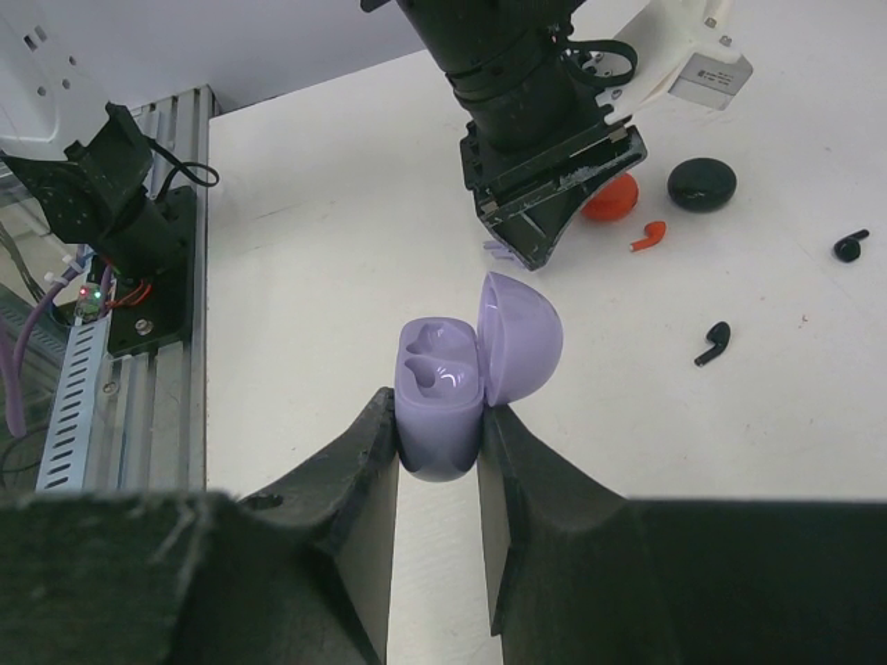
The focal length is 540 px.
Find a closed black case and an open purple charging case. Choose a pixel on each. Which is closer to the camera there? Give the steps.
Closed black case: pixel (701, 182), depth ~ 40.7 cm
Open purple charging case: pixel (444, 383), depth ~ 12.7 cm
Depths: 12.7 < 40.7
Closer to the camera: open purple charging case
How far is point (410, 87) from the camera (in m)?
0.588
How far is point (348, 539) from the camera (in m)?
0.064
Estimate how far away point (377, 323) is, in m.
0.410
